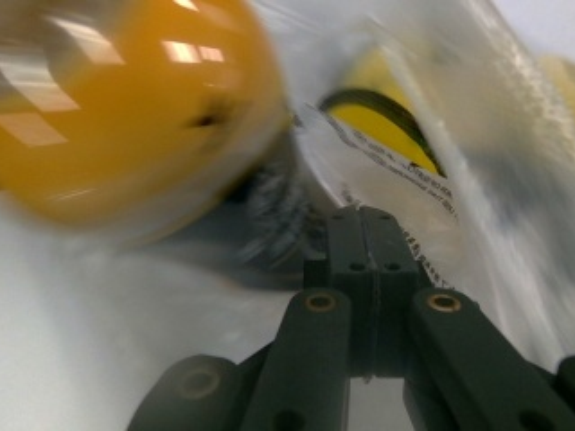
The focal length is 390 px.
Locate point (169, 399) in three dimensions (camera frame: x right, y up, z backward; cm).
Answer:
(-1.5, -2.4, -5.3)

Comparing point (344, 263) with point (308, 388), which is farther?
point (344, 263)

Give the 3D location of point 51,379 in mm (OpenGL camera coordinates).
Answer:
(-110, -77, -192)

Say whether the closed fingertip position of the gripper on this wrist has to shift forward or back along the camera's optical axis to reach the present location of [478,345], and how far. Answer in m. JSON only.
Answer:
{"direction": "back", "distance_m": 0.054}

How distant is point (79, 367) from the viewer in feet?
0.63

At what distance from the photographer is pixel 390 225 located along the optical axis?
0.319ft

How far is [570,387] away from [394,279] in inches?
1.35

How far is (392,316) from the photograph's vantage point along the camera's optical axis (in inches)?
3.09

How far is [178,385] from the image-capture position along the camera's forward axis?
55mm

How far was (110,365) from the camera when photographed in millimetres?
189

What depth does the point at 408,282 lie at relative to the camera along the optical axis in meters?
0.08

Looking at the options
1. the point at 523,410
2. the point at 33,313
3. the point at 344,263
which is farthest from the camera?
the point at 33,313

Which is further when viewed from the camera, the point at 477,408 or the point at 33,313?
the point at 33,313

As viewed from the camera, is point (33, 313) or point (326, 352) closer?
point (326, 352)

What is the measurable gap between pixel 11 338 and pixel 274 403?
0.21 m

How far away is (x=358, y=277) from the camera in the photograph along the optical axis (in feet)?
0.26

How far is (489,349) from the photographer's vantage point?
56 millimetres

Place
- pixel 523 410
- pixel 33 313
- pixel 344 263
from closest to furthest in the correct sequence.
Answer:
1. pixel 523 410
2. pixel 344 263
3. pixel 33 313

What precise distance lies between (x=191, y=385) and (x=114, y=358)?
0.15 meters

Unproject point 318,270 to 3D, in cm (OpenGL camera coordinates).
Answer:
(0.7, -1.2, -8.7)

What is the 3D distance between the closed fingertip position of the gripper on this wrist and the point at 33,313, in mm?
182

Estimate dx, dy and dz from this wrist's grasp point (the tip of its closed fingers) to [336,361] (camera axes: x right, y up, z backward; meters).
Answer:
(-0.012, -0.015, 0.054)

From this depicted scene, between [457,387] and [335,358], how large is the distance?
0.058 feet

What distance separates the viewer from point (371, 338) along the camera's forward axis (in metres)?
0.08

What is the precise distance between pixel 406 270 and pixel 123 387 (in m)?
0.16
